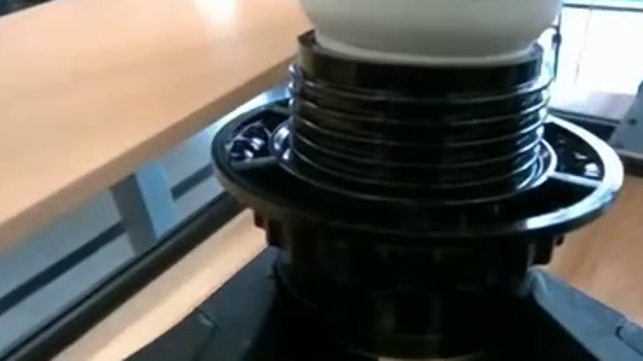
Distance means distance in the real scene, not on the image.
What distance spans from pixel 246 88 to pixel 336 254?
668 mm

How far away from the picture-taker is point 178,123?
2.046 ft

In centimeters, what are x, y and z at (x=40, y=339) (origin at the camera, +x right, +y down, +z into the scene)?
(-22.0, 12.5, 43.9)

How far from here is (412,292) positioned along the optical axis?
74mm

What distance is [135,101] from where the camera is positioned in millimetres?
691

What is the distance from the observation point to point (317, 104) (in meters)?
0.076

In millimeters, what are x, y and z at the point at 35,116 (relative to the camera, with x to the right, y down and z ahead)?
(-346, -78, 675)

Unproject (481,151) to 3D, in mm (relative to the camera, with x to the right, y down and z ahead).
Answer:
(21, -4, 73)

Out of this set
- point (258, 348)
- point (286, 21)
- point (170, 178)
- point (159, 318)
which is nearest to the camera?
point (258, 348)

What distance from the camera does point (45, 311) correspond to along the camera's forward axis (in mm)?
477

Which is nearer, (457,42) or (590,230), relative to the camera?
(457,42)

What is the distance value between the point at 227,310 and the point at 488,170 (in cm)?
4.0

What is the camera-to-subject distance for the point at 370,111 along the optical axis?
0.072 m

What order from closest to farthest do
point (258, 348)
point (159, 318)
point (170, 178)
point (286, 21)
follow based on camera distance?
1. point (258, 348)
2. point (159, 318)
3. point (170, 178)
4. point (286, 21)

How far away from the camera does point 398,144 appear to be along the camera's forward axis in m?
0.072

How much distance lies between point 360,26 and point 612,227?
511 mm

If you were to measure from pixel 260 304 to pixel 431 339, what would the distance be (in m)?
0.024

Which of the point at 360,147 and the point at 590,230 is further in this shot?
the point at 590,230

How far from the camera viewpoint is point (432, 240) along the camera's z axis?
69mm

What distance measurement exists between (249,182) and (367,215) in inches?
0.72

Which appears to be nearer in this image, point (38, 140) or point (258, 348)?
point (258, 348)

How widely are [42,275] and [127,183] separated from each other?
0.114 m

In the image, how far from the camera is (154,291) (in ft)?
1.609
